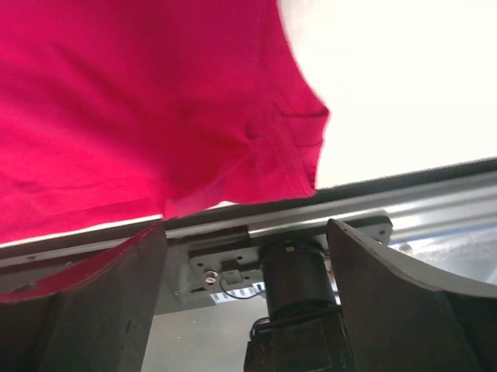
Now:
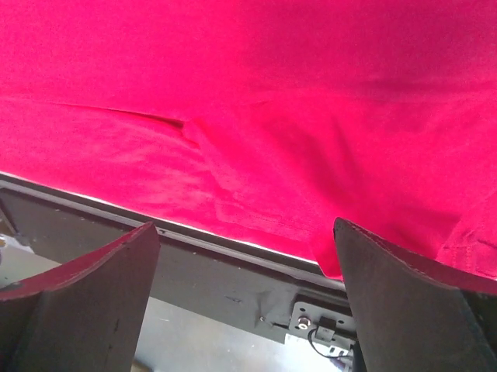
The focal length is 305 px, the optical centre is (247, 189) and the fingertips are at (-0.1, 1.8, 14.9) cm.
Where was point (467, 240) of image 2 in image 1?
[272, 120]
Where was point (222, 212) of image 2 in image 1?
[43, 206]
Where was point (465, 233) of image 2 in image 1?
[267, 113]
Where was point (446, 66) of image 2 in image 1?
out of view
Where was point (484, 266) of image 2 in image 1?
[301, 138]
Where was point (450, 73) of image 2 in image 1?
out of view
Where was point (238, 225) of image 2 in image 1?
[70, 212]
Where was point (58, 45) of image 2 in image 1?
out of view
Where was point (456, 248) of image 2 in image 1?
[267, 133]
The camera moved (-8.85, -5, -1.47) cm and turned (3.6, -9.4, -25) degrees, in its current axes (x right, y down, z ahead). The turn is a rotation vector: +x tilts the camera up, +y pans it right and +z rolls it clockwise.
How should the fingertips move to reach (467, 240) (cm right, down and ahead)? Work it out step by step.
Match in image 1: (272, 120)
Lens distortion: small
With the camera's turn undone = (272, 120) rotated by (-3.6, 9.4, 25) degrees = (345, 166)
Shift in x = 345 - 467 = -122 px
Pixels from centre = 345 - 247 = 98 px
Depth = (focal length * move right - pixels from centre * move ahead) / shift = (305 * (-8.85) - 98 * (-1.47)) / (-122) = (-2699.25 - (-144.06)) / (-122) = -2555.19 / (-122) = 20.9 cm
Right of the camera: about 15.3 cm
Down from the camera: about 3.6 cm
Offset = (right, down, depth) - fingertips = (15.3, 3.6, 20.9) - (-0.1, 1.8, 14.9) = (15.4, 1.8, 6.0) cm
Between the fingers? no
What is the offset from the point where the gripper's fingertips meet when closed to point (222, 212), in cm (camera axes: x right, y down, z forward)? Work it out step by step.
Match in image 1: (43, 206)
Lens distortion: small
With the camera's turn undone = (43, 206) rotated by (-3.6, 9.4, 25) degrees = (115, 152)
Shift in x = 115 - 222 = -107 px
Pixels from centre = 115 - 247 = -132 px
Depth = (focal length * move right - pixels from centre * move ahead) / shift = (305 * (-8.85) - (-132) * (-1.47)) / (-107) = (-2699.25 - 194.04) / (-107) = -2893.29 / (-107) = 27.0 cm
Right of the camera = (x - centre x) * depth / focal length = (222 - 247) * 27.0 / 305 = -2.2 cm
Down from the camera = (y - centre y) * depth / focal length = (212 - 189) * 27.0 / 305 = 2.0 cm
Offset = (right, down, depth) - fingertips = (-2.2, 2.0, 27.0) - (-0.1, 1.8, 14.9) = (-2.1, 0.2, 12.1) cm
Between the fingers? no
